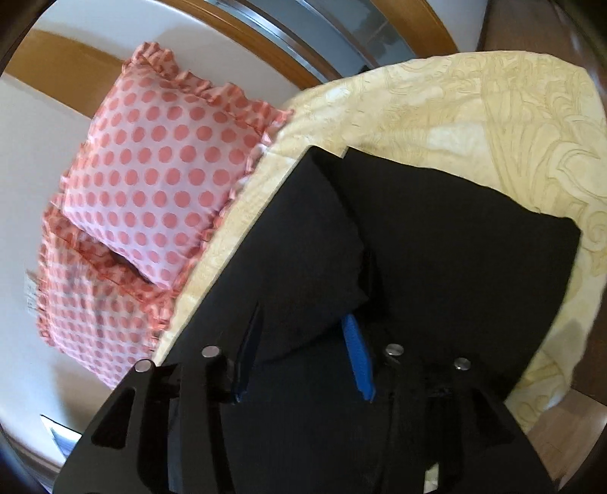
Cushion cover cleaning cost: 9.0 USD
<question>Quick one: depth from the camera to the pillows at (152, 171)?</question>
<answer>I'd estimate 32.2cm.</answer>
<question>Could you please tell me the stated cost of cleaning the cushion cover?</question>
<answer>9.0 USD</answer>
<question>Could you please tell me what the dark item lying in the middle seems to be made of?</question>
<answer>It seems to be made of fabric.</answer>
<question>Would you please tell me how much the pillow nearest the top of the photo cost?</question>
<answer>I'm sorry, but the photo can't tell me what it cost.</answer>
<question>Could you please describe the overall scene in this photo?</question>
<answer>A tilted view shows a pale yellow patterned surface with a folded black cloth lying on it. Two pink and white polka-dot pillows with ruffled edges rest against a light-coloured wall. Dark gripper parts are visible along the bottom, and there is wooden trim at the top.</answer>
